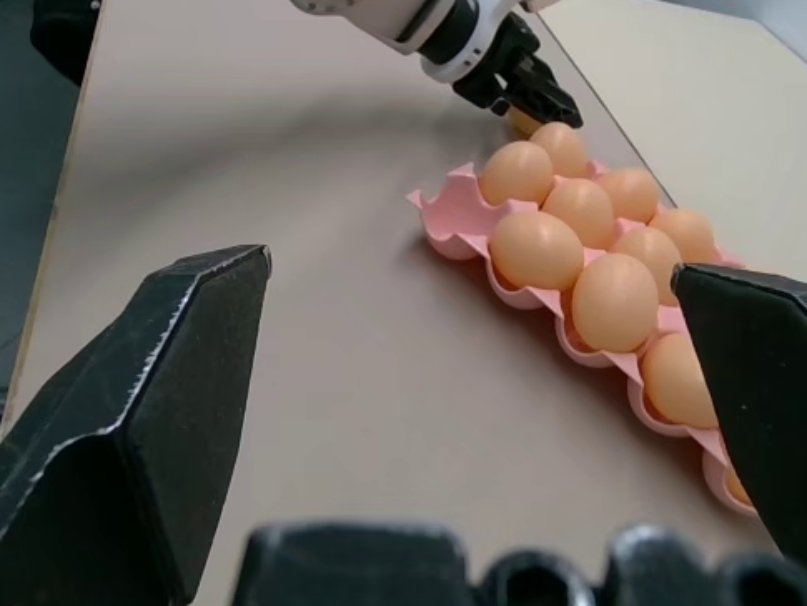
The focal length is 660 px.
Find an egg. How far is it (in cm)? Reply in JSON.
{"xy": [614, 295], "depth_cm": 29.5}
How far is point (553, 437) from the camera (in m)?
0.290
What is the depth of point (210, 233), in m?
0.319
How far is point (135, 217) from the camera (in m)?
0.311
